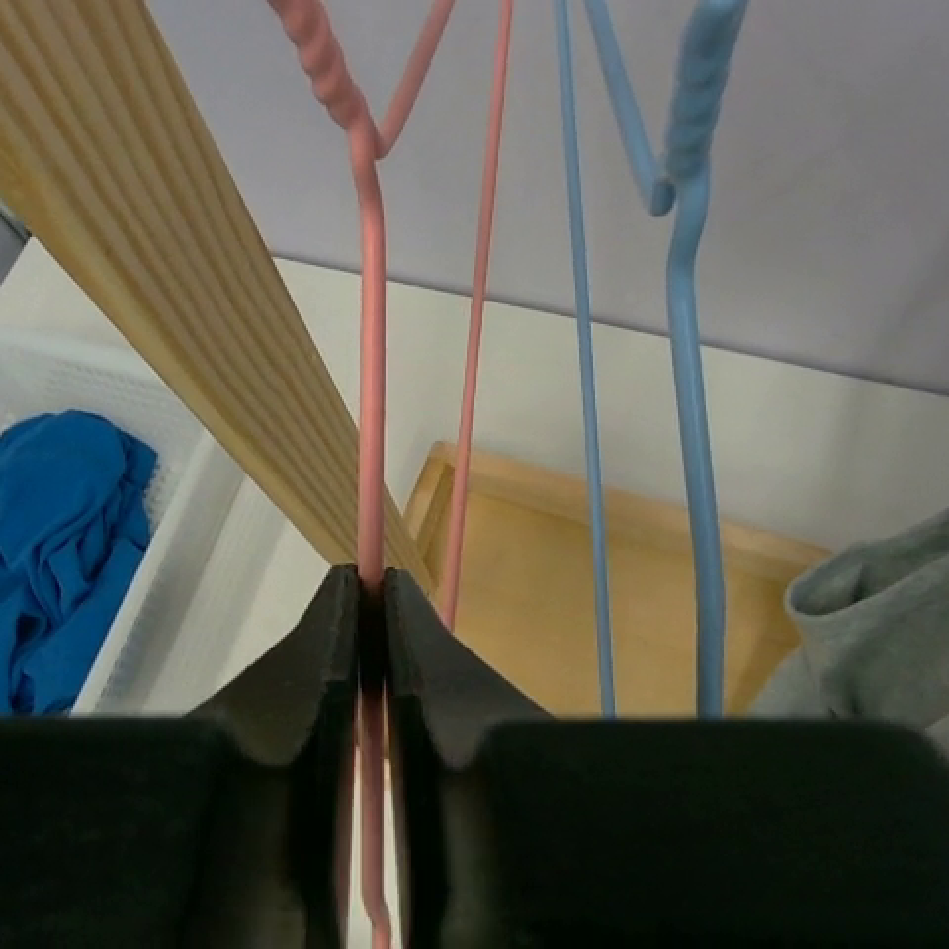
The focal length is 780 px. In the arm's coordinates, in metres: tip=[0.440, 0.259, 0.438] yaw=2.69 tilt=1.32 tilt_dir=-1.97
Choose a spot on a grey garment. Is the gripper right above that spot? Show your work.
Grey garment: pixel (900, 613)
Going straight down, the gripper lands at: (370, 583)
Error right in the image ≈ 0.196 m
Error up in the image ≈ 0.048 m (as if seen from straight overhead; perspective puts the point's pixel below the landing spot)
Image right, in the arm's axes = (cos(yaw), sin(yaw)) = (cos(2.69), sin(2.69)) = (-0.900, 0.436)
Image up, in the arm's axes = (-sin(yaw), cos(yaw)) = (-0.436, -0.900)
Move = error right × image right + error up × image up = 0.196 × (-0.900, 0.436) + 0.048 × (-0.436, -0.900) = (-0.197, 0.042) m
New position = tip + move = (0.440, 0.259) + (-0.197, 0.042) = (0.243, 0.301) m
Distance to move = √((-0.197)² + 0.042²) = 0.201 m
Lined up (within 0.02 m)? 0.201 ≥ 0.02, so no
